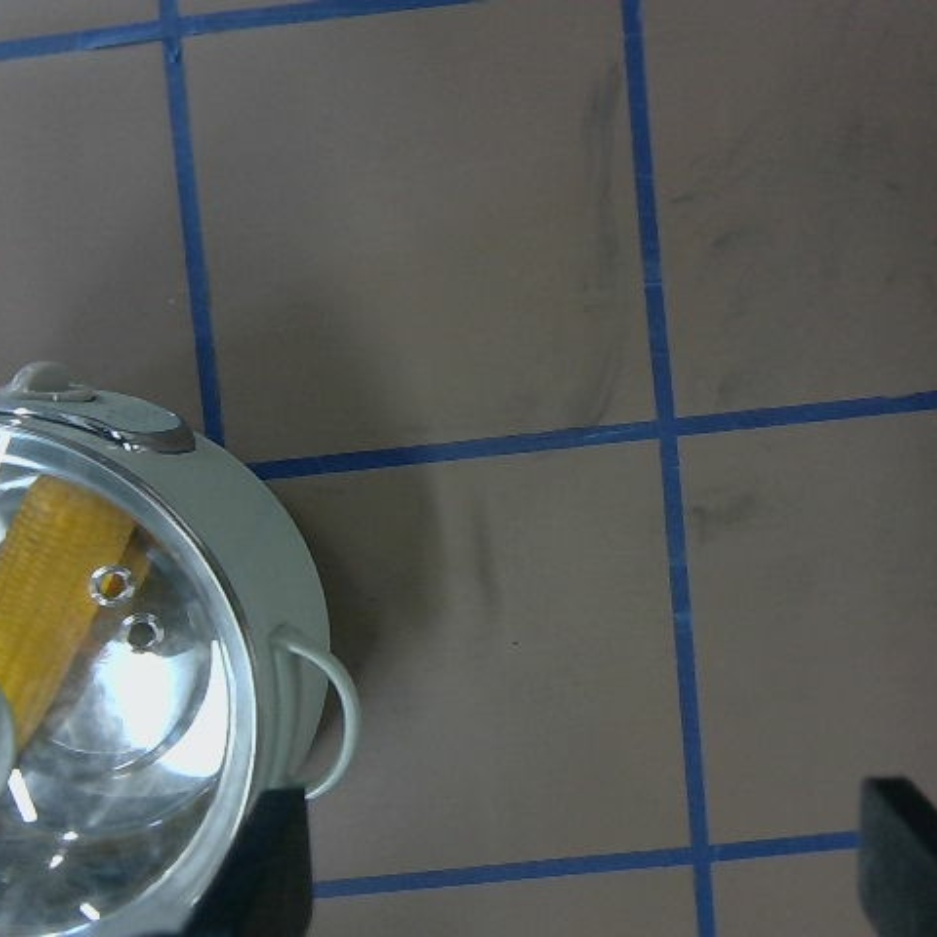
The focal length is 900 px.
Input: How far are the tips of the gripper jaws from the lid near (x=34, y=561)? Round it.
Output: roughly 0.33 m
